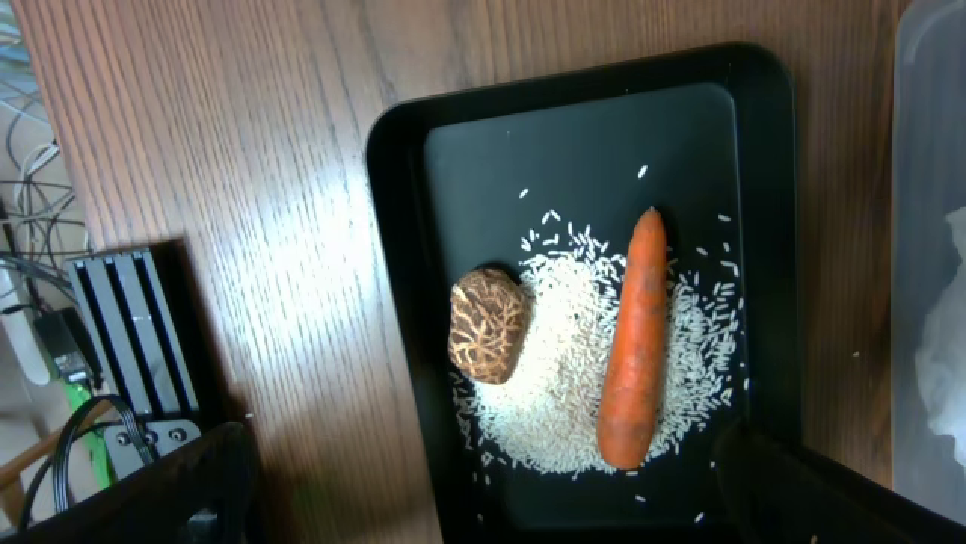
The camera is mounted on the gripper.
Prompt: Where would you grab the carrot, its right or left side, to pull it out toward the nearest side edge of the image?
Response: right

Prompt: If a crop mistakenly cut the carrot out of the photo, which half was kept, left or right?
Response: left

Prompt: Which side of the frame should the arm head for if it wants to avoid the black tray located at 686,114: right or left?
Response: left

